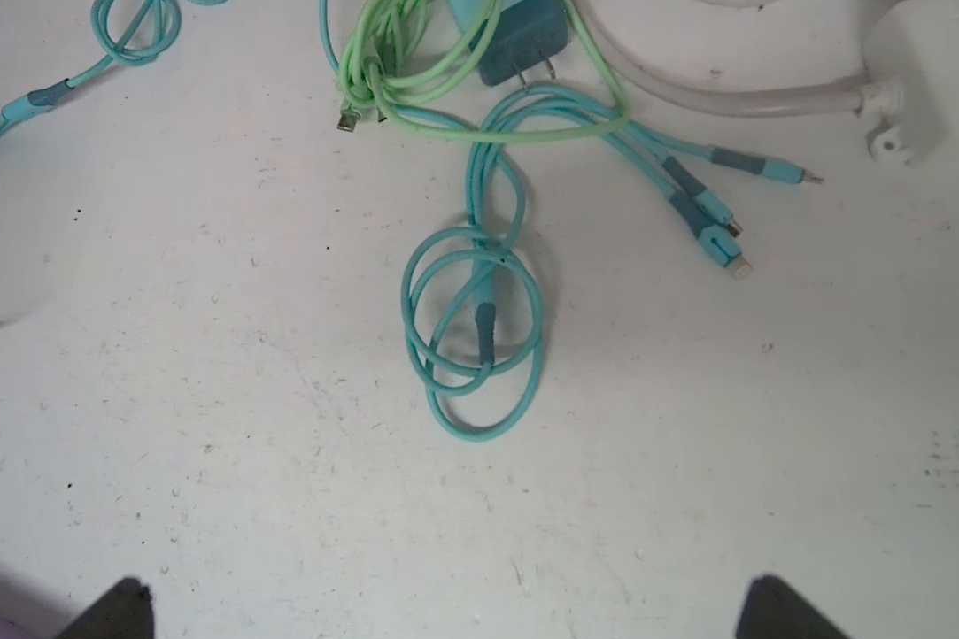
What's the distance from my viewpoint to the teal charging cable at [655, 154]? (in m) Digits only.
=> 0.240
